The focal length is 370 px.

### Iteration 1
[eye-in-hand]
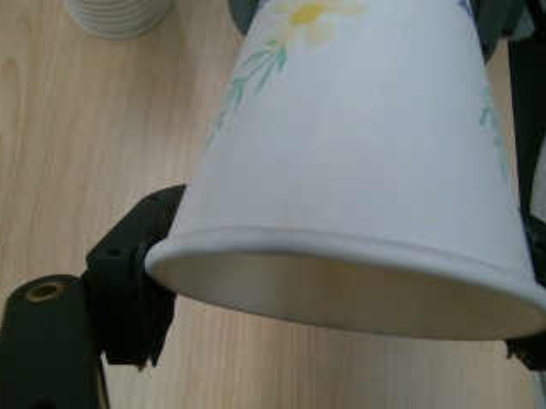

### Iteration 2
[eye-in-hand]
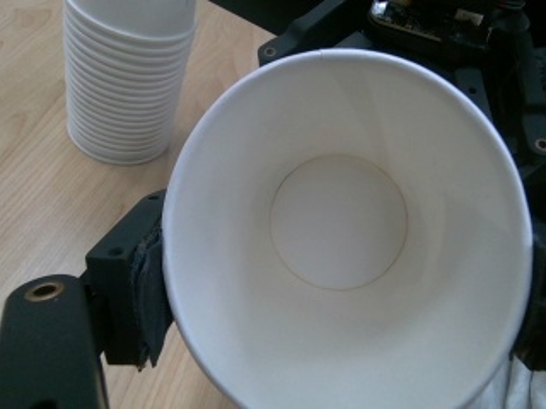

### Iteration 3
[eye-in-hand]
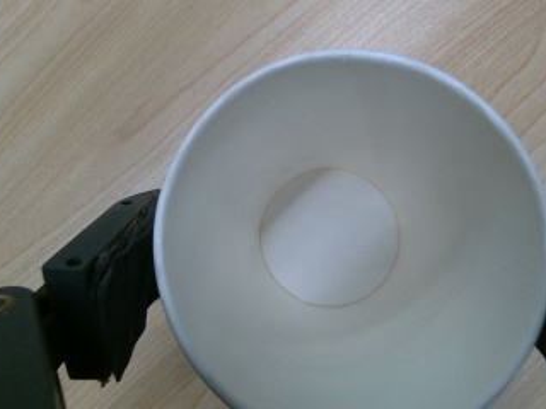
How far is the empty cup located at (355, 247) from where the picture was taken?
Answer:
14.0 cm.
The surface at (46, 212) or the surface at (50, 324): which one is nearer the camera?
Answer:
The surface at (50, 324).
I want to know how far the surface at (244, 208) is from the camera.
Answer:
11.9 cm.
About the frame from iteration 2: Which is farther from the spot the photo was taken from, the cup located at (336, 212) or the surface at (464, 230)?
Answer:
The cup located at (336, 212).
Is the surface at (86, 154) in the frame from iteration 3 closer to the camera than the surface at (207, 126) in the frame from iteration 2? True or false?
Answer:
False.
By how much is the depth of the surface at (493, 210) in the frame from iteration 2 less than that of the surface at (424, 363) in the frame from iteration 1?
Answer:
13.9 cm.
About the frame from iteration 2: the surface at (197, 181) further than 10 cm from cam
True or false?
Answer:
False.
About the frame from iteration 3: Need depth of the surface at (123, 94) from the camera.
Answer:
15.6 cm.
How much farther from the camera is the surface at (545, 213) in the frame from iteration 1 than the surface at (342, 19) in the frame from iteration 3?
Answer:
9.1 cm.
